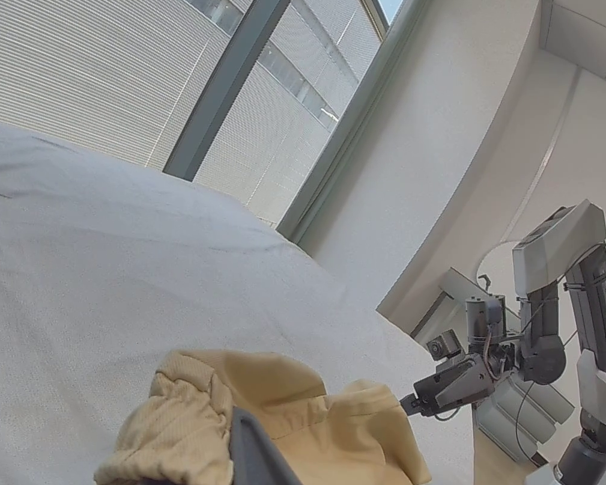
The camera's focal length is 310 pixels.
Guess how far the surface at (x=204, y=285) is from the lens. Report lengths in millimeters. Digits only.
544
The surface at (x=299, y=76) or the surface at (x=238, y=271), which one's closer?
surface at (x=238, y=271)
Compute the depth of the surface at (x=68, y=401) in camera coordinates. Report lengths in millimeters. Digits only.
191
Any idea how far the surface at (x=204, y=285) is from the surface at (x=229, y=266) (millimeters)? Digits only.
172
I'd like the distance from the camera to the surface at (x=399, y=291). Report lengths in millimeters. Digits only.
2325
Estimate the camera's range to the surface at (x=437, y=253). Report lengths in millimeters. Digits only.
2550
